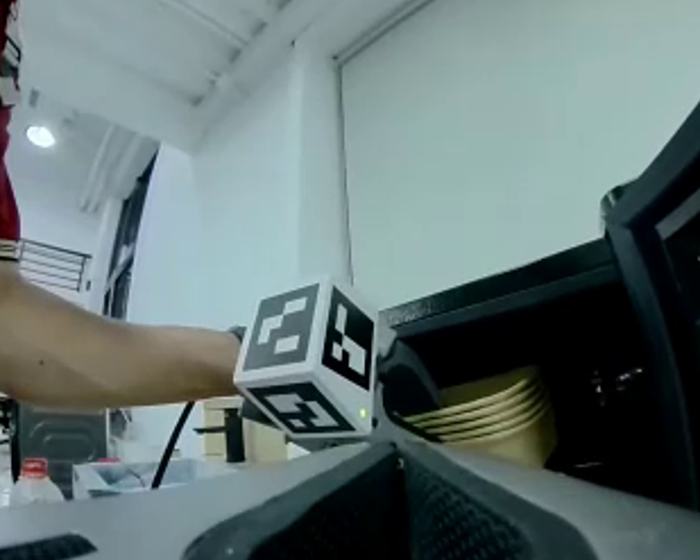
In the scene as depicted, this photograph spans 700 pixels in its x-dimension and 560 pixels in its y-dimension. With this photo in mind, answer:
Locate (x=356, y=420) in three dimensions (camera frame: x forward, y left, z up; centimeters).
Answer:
(19.1, -0.3, -8.1)

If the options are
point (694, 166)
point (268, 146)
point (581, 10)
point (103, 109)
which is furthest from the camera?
point (103, 109)

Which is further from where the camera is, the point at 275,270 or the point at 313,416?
the point at 275,270

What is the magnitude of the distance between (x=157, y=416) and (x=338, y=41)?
7.544 feet

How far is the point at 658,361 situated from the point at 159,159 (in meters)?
4.00

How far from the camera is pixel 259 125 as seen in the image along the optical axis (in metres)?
1.65

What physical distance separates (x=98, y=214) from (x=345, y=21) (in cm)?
708.9

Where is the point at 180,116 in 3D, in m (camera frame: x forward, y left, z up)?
(2.232, 1.239, 1.146)

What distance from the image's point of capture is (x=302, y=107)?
137.5cm

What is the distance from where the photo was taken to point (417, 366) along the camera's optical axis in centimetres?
29.7

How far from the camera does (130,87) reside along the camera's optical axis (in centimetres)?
196.8

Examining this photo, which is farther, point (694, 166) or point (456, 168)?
point (456, 168)

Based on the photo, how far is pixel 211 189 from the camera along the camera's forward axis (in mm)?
1904

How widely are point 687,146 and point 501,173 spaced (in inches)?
35.72

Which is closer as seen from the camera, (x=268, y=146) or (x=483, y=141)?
(x=483, y=141)

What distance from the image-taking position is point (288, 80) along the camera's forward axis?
154.2cm

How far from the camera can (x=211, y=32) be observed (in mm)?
1777

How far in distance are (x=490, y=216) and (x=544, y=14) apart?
773 millimetres

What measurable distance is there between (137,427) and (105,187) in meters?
5.60

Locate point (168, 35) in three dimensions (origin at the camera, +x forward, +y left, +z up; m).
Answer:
(1.747, 1.158, 1.475)

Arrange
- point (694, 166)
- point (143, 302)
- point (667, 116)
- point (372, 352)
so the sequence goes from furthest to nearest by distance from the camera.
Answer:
point (143, 302), point (667, 116), point (372, 352), point (694, 166)

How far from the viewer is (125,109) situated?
1.98 meters

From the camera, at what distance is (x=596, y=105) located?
2.371 ft
